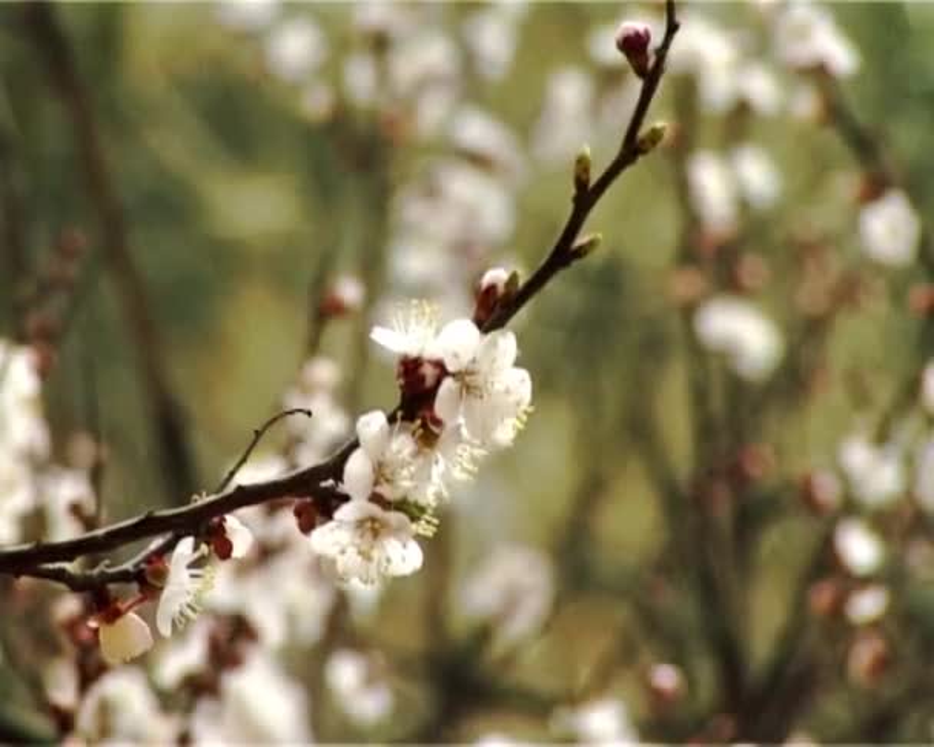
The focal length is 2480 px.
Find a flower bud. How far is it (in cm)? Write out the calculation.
Location: (493, 292)
Opposite edges: (473, 322), (509, 271)
Size in the image = √((509 - 473)² + (322 - 271)²) = 62 px
True size ≈ 1.1 cm
Depth = focal length × true size / size in the image = 2480 × 1.1 / 62 = 44.0 cm
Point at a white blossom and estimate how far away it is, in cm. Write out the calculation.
Location: (483, 383)
Opposite edges: (463, 320), (503, 446)
Size in the image = √((503 - 463)² + (446 - 320)²) = 132 px
True size ≈ 2.3 cm
Depth = focal length × true size / size in the image = 2480 × 2.3 / 132 = 43.2 cm
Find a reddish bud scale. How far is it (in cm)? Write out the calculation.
Location: (635, 45)
Opposite edges: (629, 22), (642, 77)
Size in the image = √((642 - 629)² + (77 - 22)²) = 57 px
True size ≈ 1.0 cm
Depth = focal length × true size / size in the image = 2480 × 1.0 / 57 = 43.5 cm
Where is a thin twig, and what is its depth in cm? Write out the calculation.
Location: (257, 443)
Opposite edges: (214, 491), (294, 408)
Size in the image = √((294 - 214)² + (491 - 408)²) = 115 px
True size ≈ 2.0 cm
Depth = focal length × true size / size in the image = 2480 × 2.0 / 115 = 43.1 cm
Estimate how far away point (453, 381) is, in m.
0.425
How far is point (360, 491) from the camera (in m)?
0.423
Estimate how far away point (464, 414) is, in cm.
42.7
